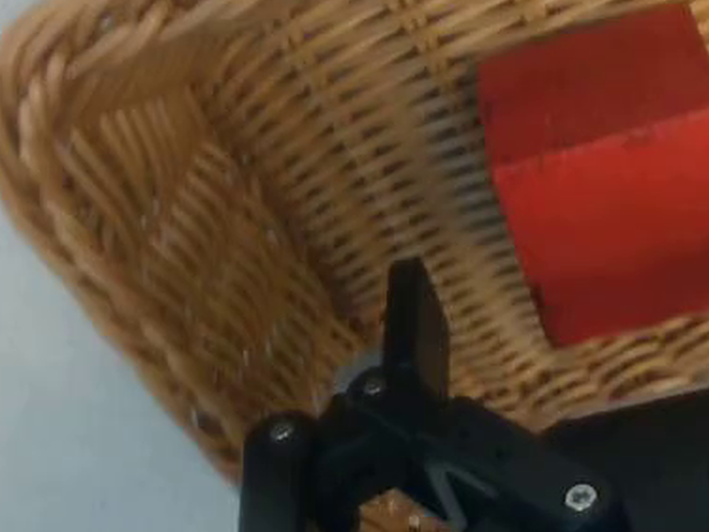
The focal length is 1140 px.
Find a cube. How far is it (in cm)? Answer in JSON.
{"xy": [621, 170], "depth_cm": 22.5}
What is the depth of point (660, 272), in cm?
24.2
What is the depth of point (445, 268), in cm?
30.4
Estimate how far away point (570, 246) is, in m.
0.24
